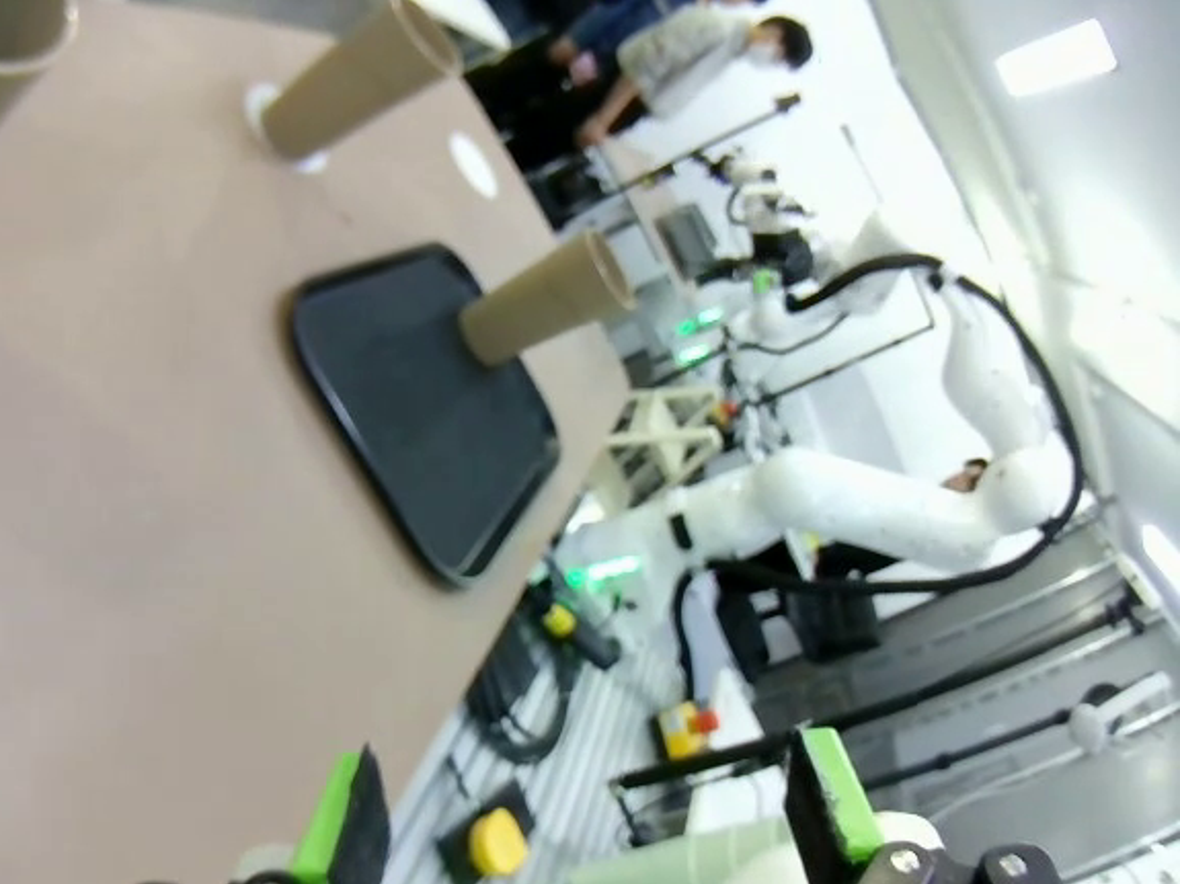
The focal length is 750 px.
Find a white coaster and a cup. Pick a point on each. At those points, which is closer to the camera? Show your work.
White coaster: at (261, 95), depth ≈ 57.0 cm
Cup: at (575, 286), depth ≈ 67.1 cm
Depths: 57.0 < 67.1
Closer to the camera: white coaster
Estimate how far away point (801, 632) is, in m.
3.334
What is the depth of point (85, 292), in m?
0.357
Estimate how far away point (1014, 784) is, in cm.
274.5
